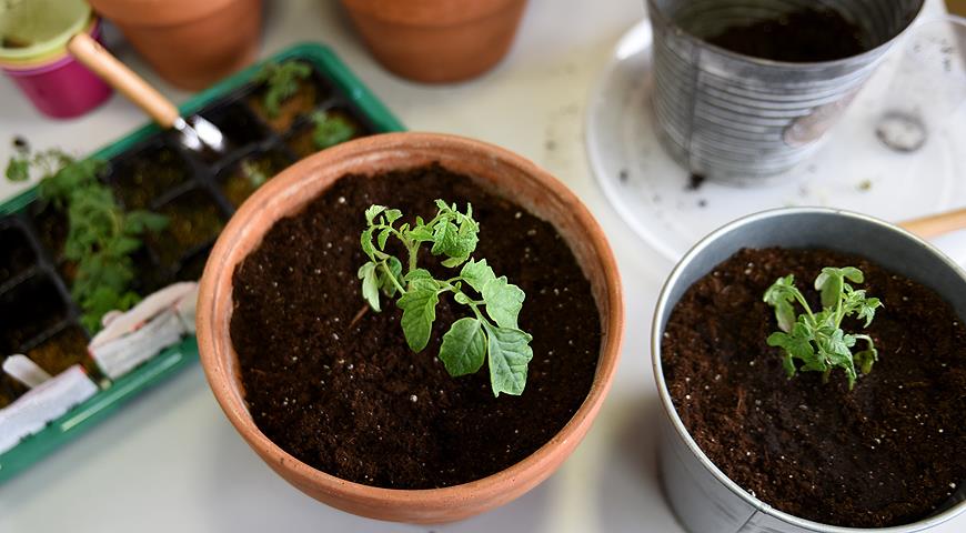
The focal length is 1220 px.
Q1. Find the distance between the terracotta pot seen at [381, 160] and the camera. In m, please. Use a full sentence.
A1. The terracotta pot seen at [381, 160] has a depth from the camera of 0.609 m.

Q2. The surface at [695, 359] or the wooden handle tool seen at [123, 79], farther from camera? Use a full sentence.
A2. Looking at the surface at [695, 359] and the wooden handle tool seen at [123, 79], the one further back is the wooden handle tool seen at [123, 79].

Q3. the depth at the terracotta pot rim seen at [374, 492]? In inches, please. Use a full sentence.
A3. The distance from the camera to the terracotta pot rim seen at [374, 492] is 19.9 in.

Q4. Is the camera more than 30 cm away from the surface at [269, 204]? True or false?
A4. True.

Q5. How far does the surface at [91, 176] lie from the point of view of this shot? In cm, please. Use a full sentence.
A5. The depth of the surface at [91, 176] is 67.6 cm.

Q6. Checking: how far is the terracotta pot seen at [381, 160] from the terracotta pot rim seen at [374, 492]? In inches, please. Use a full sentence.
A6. The actual distance between the terracotta pot seen at [381, 160] and the terracotta pot rim seen at [374, 492] is close to 7.1 in.

